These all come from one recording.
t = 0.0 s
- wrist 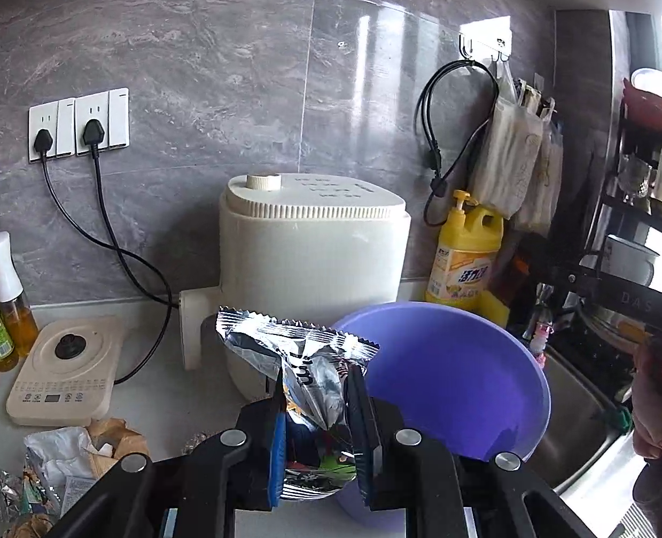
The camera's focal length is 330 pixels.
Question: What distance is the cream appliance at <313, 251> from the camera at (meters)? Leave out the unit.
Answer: 0.295

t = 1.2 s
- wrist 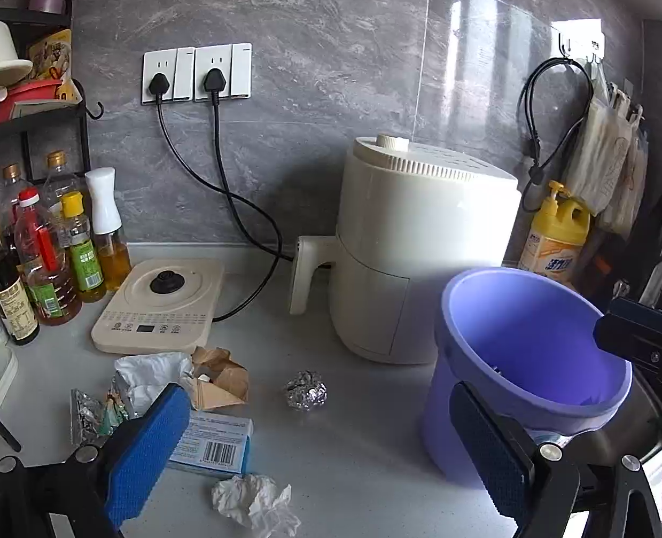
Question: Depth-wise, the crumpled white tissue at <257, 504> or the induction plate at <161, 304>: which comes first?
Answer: crumpled white tissue

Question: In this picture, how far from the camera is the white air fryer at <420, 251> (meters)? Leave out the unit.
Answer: 0.328

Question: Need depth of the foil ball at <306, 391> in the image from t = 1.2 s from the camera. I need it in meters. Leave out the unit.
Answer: 0.321

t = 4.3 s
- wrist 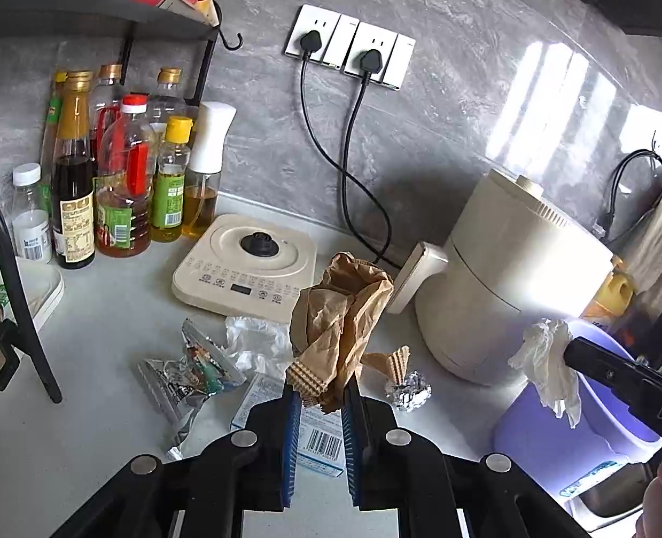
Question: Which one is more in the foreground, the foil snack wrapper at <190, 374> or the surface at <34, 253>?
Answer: foil snack wrapper at <190, 374>

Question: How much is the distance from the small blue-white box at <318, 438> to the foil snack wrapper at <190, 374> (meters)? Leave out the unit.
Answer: 0.123

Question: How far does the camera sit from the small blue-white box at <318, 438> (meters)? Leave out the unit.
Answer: 0.258

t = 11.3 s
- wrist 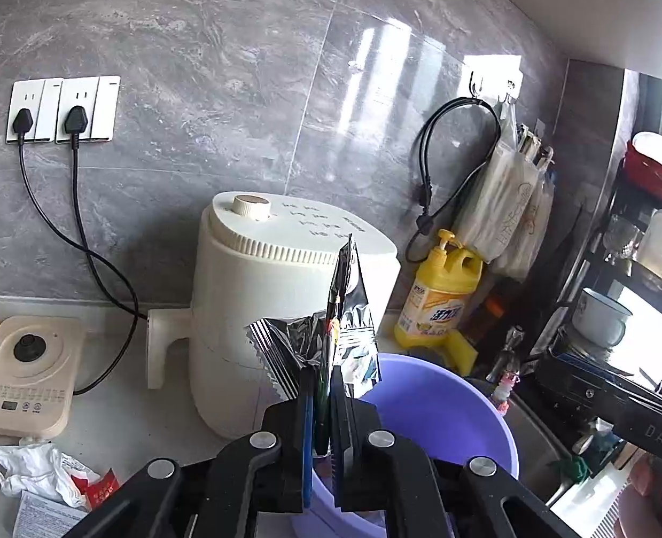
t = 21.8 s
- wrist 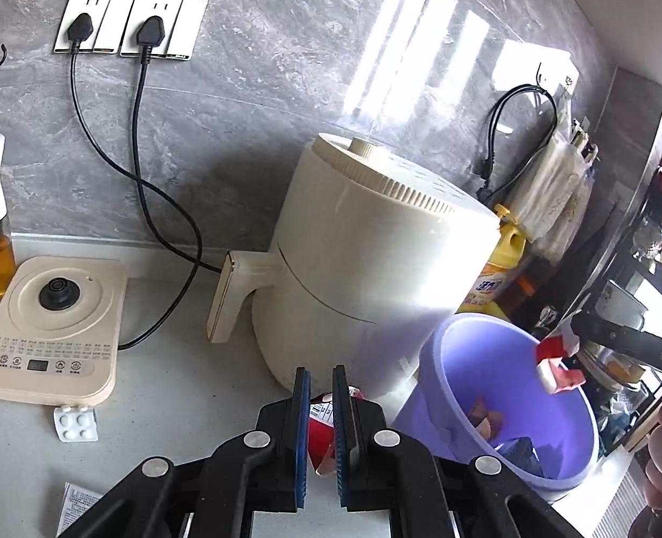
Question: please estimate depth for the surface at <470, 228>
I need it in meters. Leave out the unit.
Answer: 0.269

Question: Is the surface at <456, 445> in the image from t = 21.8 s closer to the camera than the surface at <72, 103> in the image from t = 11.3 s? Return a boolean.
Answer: true

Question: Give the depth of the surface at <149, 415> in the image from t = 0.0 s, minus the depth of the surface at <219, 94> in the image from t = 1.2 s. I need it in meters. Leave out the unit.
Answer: -0.088

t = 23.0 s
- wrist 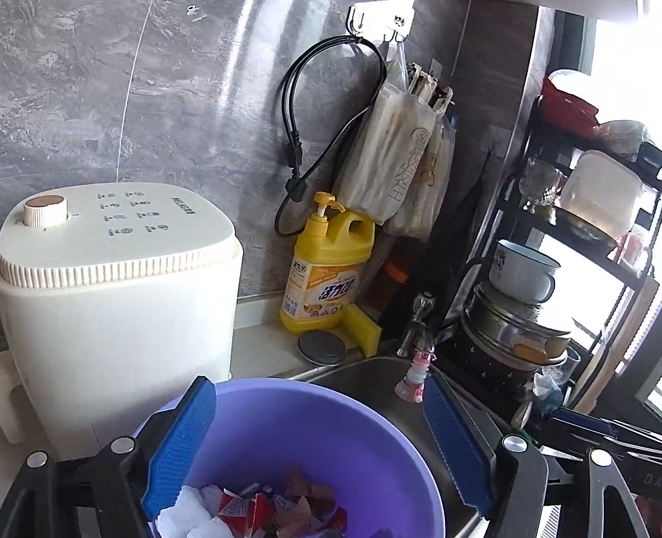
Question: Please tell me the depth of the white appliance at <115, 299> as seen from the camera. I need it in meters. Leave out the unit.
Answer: 0.157

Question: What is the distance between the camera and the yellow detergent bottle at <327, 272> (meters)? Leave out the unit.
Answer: 0.521

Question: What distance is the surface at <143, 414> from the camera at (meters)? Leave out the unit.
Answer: 0.198

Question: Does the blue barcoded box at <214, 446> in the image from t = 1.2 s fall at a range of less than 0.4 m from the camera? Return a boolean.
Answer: true

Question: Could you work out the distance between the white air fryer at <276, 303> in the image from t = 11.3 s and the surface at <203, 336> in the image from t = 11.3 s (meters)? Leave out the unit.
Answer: 0.095

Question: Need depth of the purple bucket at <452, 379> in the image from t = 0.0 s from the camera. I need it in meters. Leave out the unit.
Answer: 0.322

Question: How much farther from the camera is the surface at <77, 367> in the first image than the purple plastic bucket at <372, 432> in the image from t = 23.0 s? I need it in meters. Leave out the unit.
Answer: 0.131

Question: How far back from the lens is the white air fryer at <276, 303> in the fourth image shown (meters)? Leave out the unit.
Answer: 0.272

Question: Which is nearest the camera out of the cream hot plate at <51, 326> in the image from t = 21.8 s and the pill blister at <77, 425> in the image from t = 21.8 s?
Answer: pill blister

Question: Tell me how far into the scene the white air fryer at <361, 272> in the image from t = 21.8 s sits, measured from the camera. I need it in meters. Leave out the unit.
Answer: 0.268

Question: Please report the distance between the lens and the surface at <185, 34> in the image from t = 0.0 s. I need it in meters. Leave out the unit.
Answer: 0.349

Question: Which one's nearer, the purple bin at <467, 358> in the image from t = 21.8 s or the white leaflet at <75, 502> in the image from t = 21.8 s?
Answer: white leaflet

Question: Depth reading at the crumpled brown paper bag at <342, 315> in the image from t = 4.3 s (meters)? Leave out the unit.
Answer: 0.119

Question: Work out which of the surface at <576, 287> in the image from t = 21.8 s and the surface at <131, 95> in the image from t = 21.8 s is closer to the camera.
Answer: surface at <131, 95> in the image from t = 21.8 s

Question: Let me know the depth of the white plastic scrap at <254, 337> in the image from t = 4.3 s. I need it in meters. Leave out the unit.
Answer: 0.290

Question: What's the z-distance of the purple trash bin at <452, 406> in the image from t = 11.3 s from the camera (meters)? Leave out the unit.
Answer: 0.294

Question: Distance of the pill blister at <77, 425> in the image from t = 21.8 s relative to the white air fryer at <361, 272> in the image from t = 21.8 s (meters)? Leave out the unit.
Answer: 0.289

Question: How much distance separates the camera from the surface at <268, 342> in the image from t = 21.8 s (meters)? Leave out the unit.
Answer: 0.353

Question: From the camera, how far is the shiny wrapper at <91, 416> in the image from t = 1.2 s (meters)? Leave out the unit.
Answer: 0.232

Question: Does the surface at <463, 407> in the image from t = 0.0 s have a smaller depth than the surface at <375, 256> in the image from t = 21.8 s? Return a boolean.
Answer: false

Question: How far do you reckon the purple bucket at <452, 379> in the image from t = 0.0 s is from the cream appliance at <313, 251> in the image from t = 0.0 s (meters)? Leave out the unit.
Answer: 0.200

